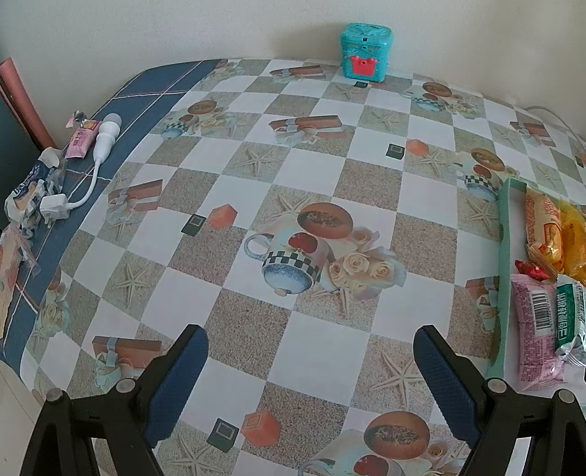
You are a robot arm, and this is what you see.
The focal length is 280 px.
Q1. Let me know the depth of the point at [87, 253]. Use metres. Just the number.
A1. 0.278

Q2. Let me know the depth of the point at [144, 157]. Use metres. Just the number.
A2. 0.355

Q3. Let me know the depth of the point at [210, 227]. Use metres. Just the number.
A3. 0.275

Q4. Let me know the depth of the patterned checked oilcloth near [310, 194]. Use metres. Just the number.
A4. 0.285

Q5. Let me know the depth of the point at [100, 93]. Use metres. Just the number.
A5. 0.682

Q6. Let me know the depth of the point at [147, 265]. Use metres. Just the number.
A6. 0.261

